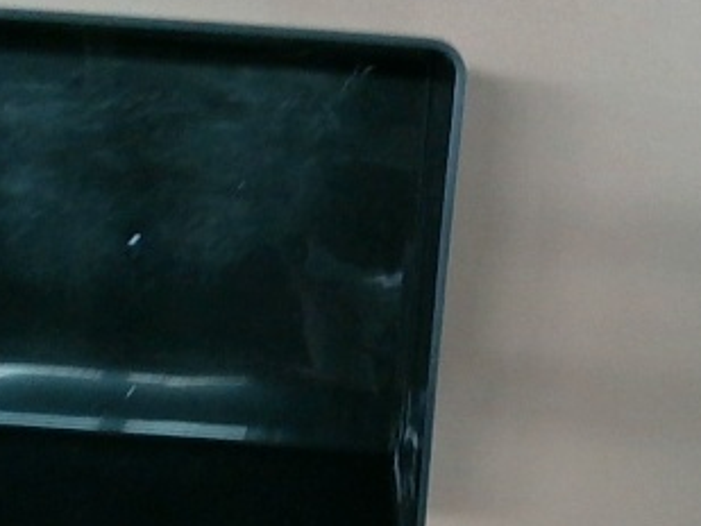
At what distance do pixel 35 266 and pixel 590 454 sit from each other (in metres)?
0.323

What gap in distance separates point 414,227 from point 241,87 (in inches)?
4.47

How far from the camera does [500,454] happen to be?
493 millimetres

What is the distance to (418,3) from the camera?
0.436 meters

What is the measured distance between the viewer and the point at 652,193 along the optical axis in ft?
1.484

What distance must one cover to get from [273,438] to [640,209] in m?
0.238

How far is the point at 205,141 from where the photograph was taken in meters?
0.458

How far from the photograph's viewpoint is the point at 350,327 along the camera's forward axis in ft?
1.569

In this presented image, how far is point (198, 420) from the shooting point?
0.497m

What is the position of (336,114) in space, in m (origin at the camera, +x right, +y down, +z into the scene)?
(-0.006, -0.076, 0.450)

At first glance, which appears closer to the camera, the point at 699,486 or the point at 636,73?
the point at 636,73

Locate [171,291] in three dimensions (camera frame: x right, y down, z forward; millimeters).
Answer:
(-95, 15, 479)

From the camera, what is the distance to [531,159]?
17.78 inches

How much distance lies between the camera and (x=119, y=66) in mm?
450

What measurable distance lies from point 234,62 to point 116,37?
0.193ft

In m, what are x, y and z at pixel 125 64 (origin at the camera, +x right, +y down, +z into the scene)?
(-0.112, -0.099, 0.450)

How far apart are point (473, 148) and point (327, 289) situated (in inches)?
4.22

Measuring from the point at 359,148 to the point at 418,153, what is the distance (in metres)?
0.030

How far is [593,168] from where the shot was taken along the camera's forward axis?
0.451 metres

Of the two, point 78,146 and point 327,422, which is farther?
point 327,422
